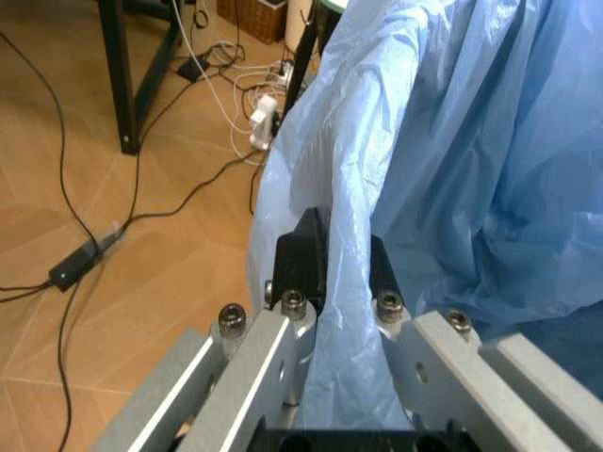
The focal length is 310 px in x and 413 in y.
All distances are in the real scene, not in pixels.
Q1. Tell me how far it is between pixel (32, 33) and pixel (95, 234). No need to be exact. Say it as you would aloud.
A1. ninety-five centimetres

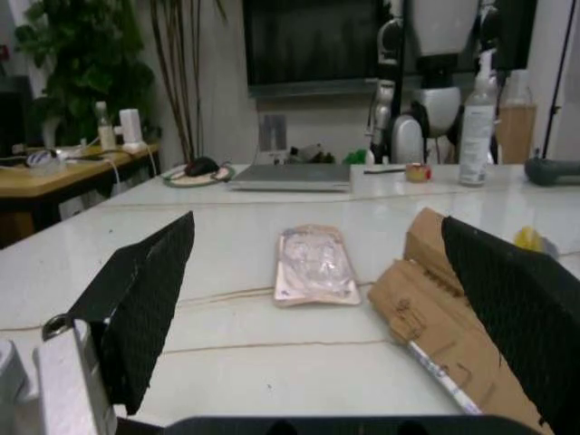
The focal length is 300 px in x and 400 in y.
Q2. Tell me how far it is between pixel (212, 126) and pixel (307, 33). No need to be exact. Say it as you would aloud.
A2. one hundred six centimetres

